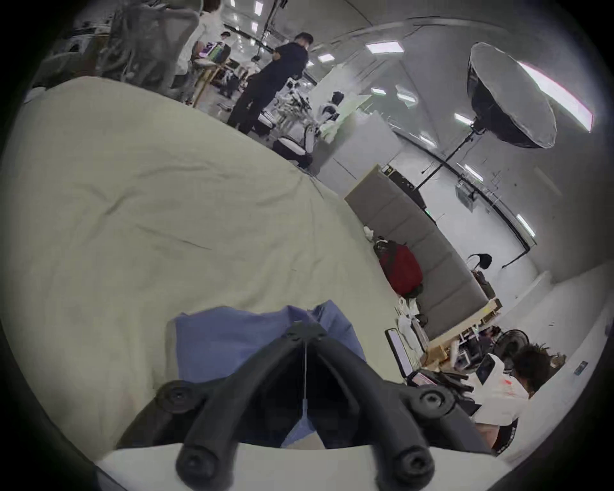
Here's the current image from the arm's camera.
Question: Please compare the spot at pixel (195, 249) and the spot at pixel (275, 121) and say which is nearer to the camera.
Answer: the spot at pixel (195, 249)

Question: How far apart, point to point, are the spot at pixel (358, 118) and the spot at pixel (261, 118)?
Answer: 6.1 feet

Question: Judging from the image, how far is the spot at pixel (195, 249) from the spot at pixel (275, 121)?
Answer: 12.9 feet

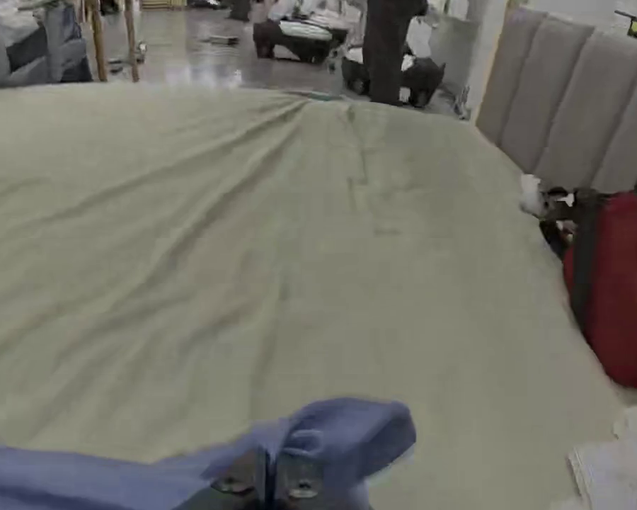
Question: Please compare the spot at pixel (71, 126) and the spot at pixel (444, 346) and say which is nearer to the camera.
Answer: the spot at pixel (444, 346)

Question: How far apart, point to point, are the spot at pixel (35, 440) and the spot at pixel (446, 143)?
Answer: 2.9 feet

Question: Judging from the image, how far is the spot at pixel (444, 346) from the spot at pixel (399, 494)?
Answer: 0.5 feet

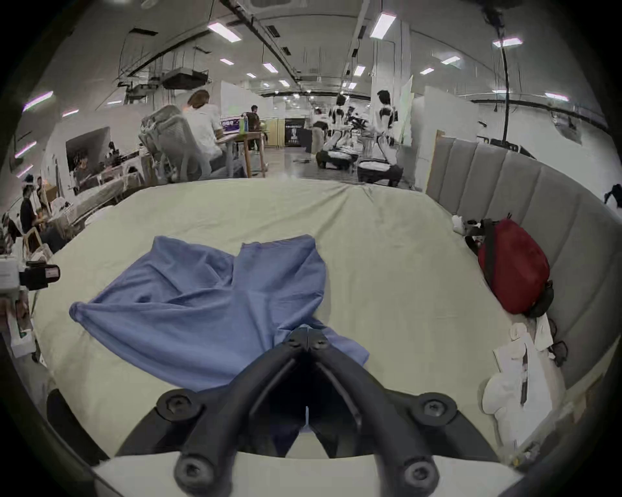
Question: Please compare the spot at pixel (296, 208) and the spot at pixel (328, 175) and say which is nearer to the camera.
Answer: the spot at pixel (296, 208)

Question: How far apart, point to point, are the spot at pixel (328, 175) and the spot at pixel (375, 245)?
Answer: 9.7 feet

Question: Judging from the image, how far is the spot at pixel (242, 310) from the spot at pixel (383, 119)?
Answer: 9.5 feet

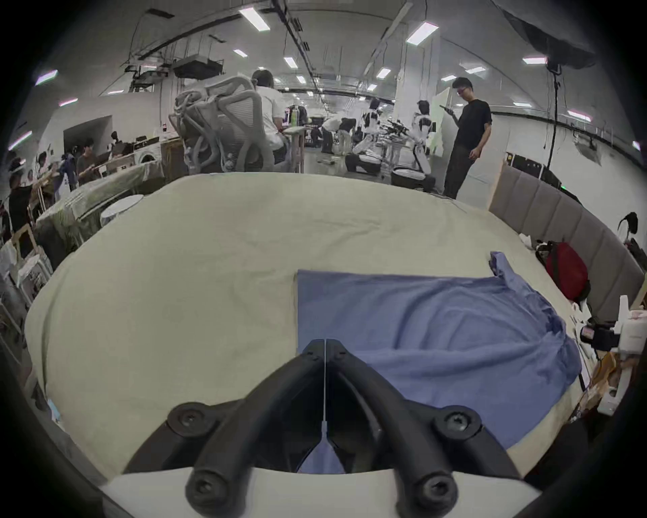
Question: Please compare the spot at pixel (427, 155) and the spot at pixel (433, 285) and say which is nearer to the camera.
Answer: the spot at pixel (433, 285)

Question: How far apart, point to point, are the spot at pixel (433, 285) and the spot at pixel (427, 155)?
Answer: 10.1 feet

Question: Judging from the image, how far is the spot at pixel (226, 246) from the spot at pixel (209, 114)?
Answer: 3.4 feet

